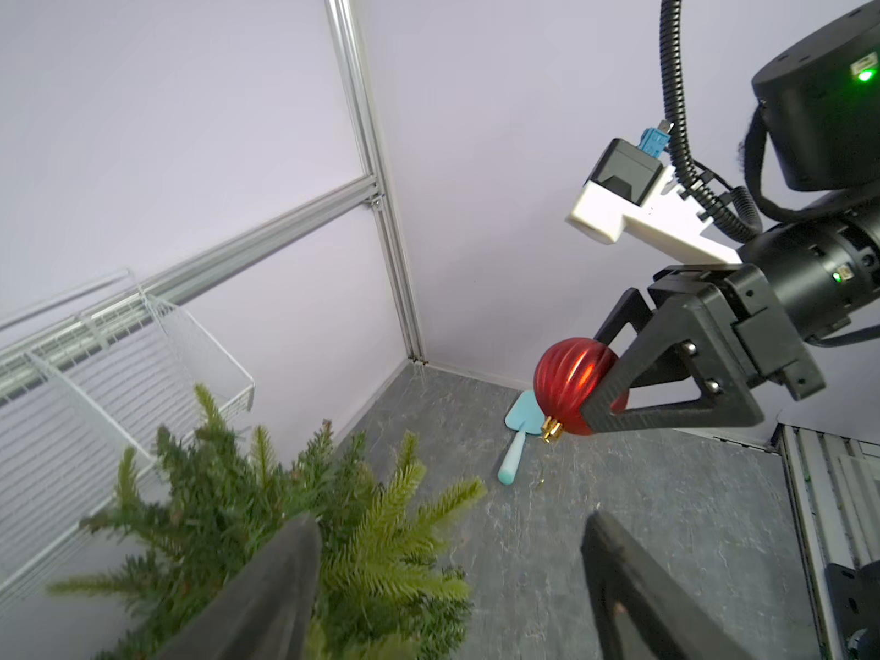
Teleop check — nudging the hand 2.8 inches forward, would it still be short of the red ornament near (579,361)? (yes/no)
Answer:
yes
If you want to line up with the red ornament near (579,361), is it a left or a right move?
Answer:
right
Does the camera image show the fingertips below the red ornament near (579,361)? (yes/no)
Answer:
yes
